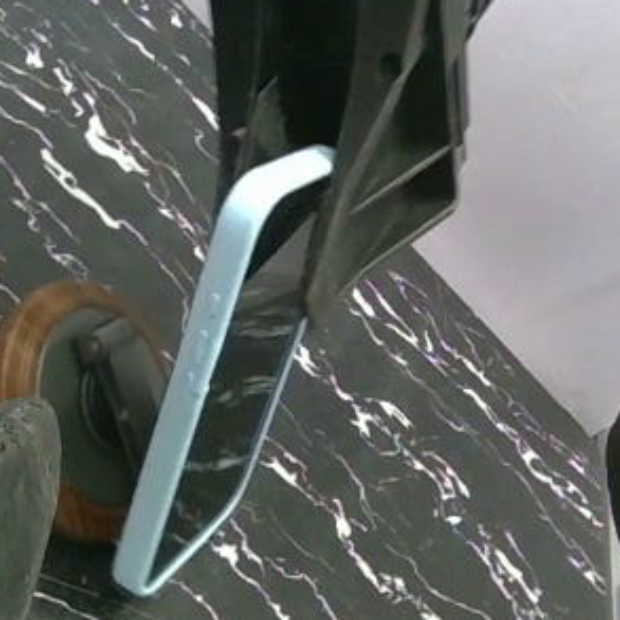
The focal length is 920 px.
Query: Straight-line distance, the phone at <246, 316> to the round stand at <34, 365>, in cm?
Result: About 9.5 centimetres, straight-line.
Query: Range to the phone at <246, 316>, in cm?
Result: Its depth is about 26.6 centimetres.
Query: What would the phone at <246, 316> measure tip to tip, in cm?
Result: Estimated 14.7 centimetres.
